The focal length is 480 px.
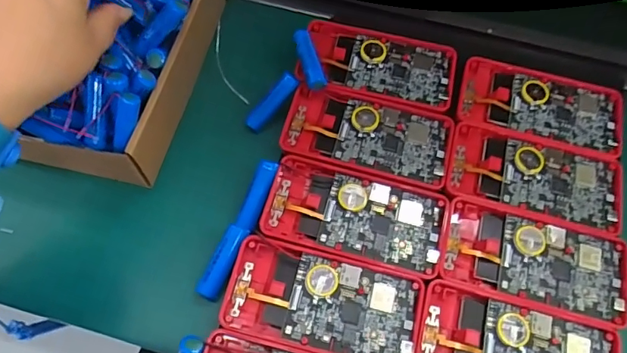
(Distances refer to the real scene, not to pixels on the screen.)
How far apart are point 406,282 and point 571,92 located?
0.210 metres

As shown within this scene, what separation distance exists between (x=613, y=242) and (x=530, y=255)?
6.1 centimetres

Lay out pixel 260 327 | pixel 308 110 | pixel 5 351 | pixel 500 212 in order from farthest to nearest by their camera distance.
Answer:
pixel 5 351
pixel 308 110
pixel 500 212
pixel 260 327

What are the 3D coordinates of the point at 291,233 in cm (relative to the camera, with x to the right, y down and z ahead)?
(-1.5, 3.9, 33.1)

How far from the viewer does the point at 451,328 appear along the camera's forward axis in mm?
310

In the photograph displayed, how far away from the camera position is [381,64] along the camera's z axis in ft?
1.276

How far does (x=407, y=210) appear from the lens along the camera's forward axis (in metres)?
0.339

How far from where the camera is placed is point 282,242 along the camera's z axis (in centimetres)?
32.4

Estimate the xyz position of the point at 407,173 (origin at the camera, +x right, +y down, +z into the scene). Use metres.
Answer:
(0.069, -0.002, 0.352)

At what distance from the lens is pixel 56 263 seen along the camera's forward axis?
38.9 centimetres

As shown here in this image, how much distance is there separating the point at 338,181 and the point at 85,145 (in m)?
0.173

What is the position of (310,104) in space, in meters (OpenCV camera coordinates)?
(-0.003, -0.056, 0.375)

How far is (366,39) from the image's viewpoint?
398 mm

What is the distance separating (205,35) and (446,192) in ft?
0.740

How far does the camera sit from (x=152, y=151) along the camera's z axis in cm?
34.7

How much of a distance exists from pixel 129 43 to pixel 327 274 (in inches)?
8.45

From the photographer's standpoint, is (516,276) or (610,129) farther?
(610,129)

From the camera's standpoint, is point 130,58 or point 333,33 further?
point 333,33

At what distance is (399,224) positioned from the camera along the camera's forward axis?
334 millimetres

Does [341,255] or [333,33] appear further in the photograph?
[333,33]

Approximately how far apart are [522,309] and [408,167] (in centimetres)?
12.0

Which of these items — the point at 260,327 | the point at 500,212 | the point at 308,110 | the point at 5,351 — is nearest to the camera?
the point at 260,327

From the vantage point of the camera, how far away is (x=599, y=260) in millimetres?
327
